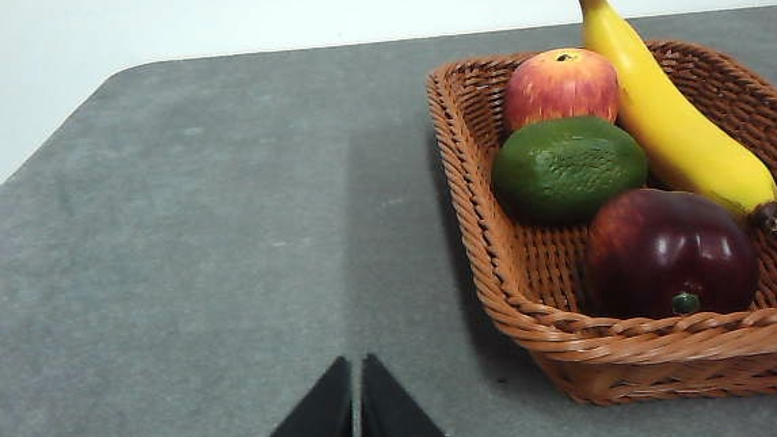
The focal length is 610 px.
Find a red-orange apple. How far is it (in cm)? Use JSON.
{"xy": [563, 84], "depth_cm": 36.1}
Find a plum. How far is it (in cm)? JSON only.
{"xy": [671, 253], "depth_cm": 24.6}
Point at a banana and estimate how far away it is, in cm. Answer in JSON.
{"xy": [666, 118], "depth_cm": 35.7}
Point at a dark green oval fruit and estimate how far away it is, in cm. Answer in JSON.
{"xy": [571, 168], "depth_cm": 31.5}
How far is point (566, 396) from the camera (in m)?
0.26
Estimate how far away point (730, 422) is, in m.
0.24
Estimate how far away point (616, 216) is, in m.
0.27
